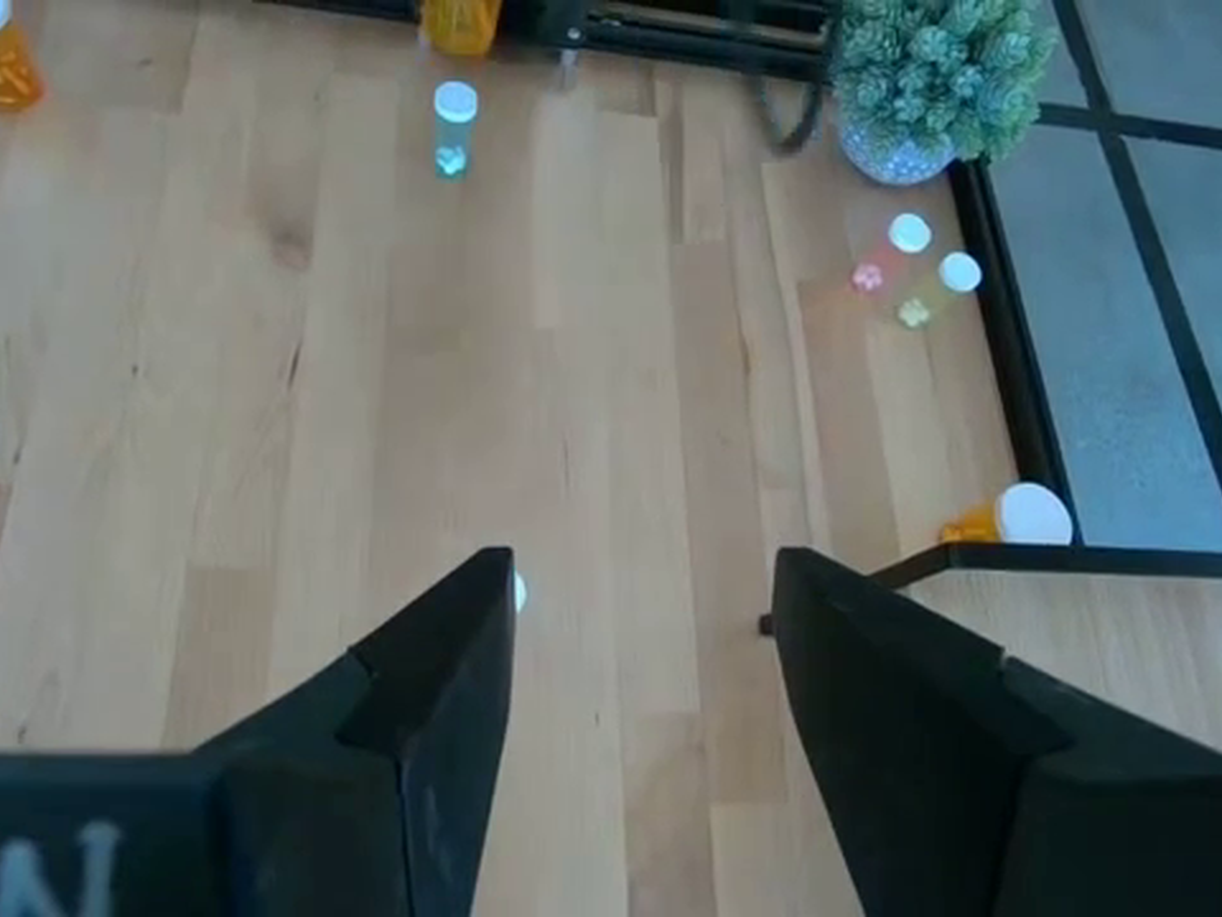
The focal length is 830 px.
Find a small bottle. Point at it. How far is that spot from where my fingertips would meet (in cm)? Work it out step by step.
Where the fingertips would meet: at (637, 599), depth ≈ 10.9 cm
Small bottle: at (451, 98), depth ≈ 51.2 cm
Ahead = object depth − fingertip depth = 51.2 − 10.9 = 40.3 cm
Right of the fingertips ≈ -7.6 cm
Down from the fingertips ≈ -24.3 cm
Total distance = √(ahead² + right² + down²) = √(40.3² + (-7.6)² + (-24.3)²) = 47.7 cm
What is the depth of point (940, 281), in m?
0.549
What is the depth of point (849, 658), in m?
0.083
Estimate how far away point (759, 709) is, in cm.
47.3
